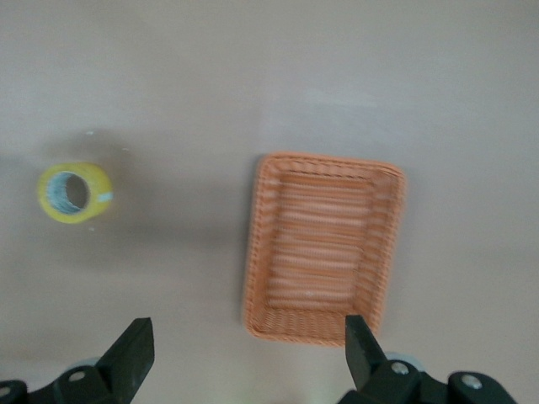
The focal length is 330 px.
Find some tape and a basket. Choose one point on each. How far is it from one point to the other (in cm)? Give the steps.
Tape: pixel (75, 193), depth ≈ 60.6 cm
Basket: pixel (323, 244), depth ≈ 61.0 cm
Offset across the image ≈ 47.5 cm
Depth offset = 61.0 - 60.6 = 0.4 cm
Total distance = sqrt(offset across the image^2 + depth offset^2) = sqrt(47.5^2 + 0.4^2) = 47.5 cm
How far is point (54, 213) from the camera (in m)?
0.567
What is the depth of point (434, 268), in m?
0.614
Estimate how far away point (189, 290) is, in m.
0.631
